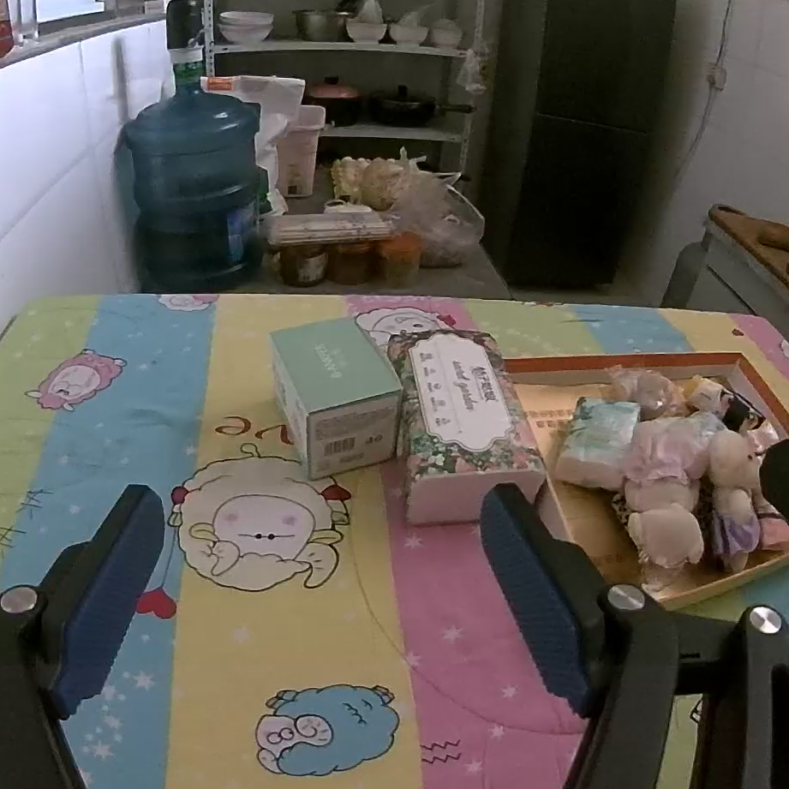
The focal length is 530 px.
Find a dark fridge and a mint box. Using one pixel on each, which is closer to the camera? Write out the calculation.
Dark fridge: at (588, 10), depth: about 138.0 cm
Mint box: at (337, 389), depth: about 32.9 cm
Depths: 32.9 < 138.0
Closer: mint box
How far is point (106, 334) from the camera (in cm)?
48.0
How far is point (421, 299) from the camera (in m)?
0.535
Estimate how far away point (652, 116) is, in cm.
160.2
